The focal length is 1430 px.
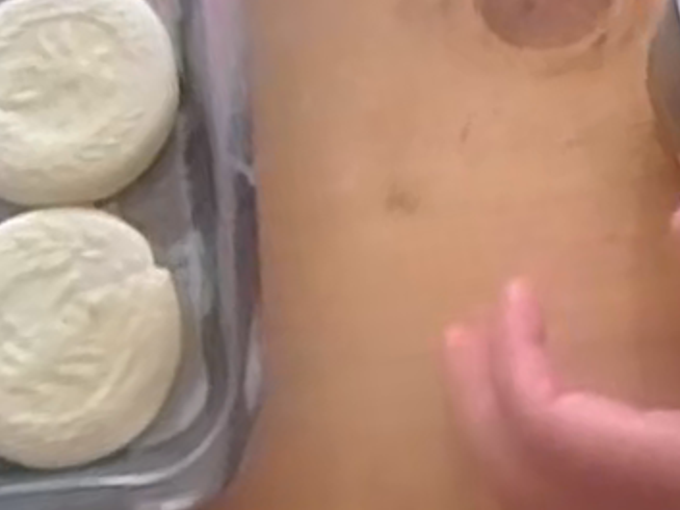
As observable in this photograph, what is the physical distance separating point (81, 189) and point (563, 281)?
0.472 ft

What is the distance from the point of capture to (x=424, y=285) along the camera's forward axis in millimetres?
433

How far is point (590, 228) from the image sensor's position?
1.425 ft

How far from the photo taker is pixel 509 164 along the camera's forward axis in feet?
1.440

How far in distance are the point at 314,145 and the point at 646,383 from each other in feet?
0.389

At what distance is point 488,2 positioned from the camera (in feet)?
1.472

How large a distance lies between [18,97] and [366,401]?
135mm

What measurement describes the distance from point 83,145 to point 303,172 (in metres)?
0.071

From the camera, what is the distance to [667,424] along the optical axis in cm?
35.8

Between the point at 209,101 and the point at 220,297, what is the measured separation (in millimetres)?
58

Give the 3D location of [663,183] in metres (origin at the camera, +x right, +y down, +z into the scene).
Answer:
(0.095, -0.022, 0.436)

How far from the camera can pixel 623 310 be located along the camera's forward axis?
0.429 meters

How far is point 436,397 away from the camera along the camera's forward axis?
0.424 meters

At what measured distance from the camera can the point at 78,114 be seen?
40.7 cm

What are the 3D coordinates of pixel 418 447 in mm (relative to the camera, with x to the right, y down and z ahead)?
(22, 55, 421)

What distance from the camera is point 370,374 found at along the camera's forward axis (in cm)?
42.6

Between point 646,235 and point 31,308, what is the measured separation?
0.591ft

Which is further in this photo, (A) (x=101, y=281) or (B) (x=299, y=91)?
(B) (x=299, y=91)

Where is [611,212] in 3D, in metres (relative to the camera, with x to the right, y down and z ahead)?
(0.080, -0.013, 0.435)
